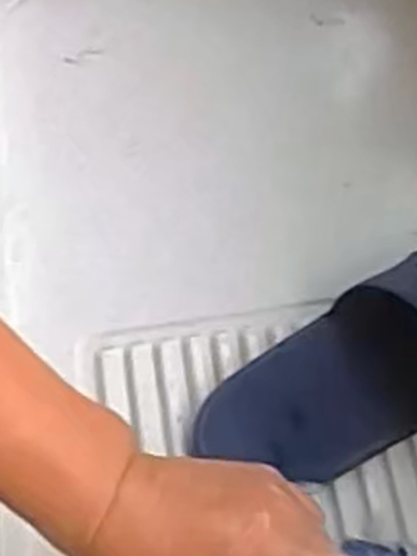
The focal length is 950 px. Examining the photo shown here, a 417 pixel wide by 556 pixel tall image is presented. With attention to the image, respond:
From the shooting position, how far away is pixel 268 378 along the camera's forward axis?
55.6 centimetres

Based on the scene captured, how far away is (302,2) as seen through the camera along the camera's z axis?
0.701 metres

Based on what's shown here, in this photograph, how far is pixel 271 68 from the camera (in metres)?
0.675

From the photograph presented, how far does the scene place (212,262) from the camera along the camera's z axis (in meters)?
0.613

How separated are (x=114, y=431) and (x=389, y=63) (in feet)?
1.283

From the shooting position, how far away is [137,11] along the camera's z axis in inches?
27.13

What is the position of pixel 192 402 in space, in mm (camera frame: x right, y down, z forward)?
(-9, 72, 568)

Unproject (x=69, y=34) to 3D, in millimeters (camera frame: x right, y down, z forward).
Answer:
(-99, -174, 677)

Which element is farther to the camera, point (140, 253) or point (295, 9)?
point (295, 9)

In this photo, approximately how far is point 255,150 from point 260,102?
40 mm

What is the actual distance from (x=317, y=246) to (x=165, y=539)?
263 millimetres

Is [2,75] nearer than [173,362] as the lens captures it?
No

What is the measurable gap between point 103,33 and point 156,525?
395 millimetres

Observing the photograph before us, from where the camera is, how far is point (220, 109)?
2.166 ft

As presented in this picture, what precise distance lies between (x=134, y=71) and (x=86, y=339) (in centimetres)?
20.6

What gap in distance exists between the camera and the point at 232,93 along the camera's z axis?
26.19 inches

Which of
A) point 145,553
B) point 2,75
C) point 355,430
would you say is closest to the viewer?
point 145,553

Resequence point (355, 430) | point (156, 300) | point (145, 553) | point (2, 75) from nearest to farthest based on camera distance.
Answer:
point (145, 553), point (355, 430), point (156, 300), point (2, 75)

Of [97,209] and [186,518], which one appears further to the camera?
[97,209]

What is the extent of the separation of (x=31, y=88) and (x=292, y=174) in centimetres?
18.9

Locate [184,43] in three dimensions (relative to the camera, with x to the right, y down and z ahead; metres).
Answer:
(-0.017, -0.171, 0.684)

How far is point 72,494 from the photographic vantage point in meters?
0.394

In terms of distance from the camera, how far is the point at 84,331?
587 millimetres
